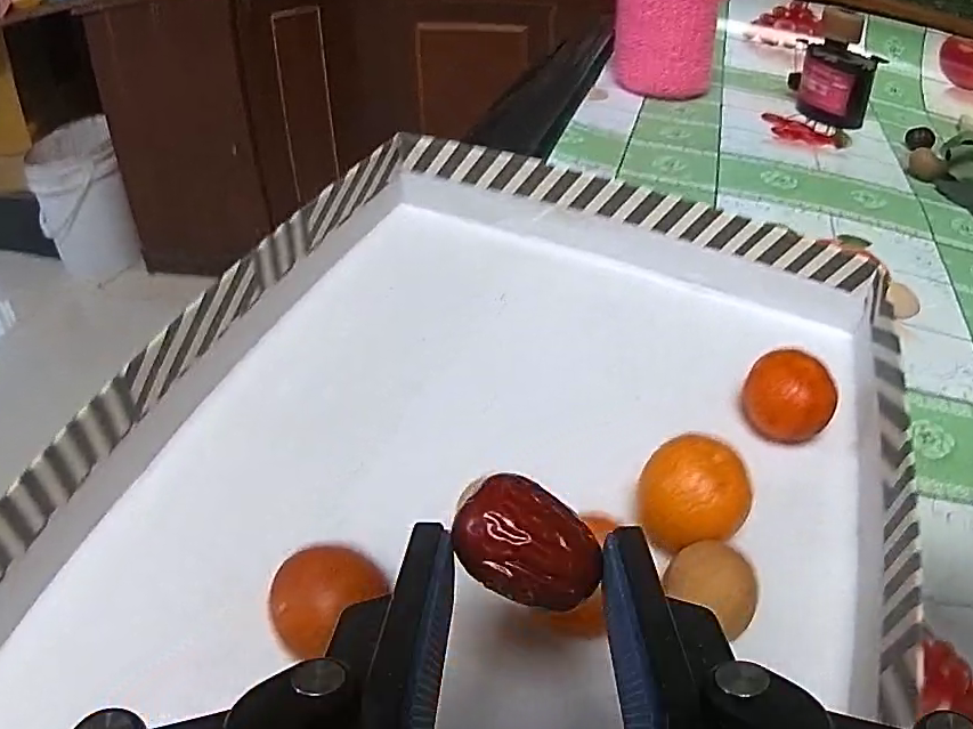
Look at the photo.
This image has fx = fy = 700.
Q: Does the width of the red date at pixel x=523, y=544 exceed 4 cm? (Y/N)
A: N
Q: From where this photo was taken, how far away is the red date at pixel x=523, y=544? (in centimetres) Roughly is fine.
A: Somewhere near 12 cm.
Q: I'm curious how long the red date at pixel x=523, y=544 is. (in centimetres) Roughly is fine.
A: I make the red date at pixel x=523, y=544 about 3 cm.
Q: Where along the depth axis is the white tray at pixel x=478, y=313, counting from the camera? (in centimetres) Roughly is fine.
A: 27 cm, roughly.
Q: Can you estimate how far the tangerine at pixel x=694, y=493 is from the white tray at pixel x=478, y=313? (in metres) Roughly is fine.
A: About 0.12 m.
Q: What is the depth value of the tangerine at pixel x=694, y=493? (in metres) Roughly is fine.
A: The camera is 0.18 m from the tangerine at pixel x=694, y=493.
